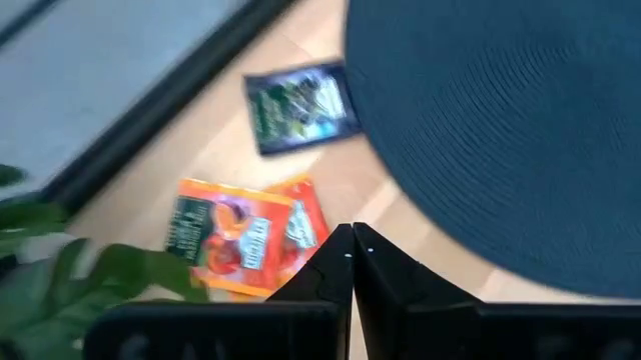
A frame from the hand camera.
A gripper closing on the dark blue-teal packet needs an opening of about 73 mm.
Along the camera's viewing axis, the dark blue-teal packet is 236 mm out.
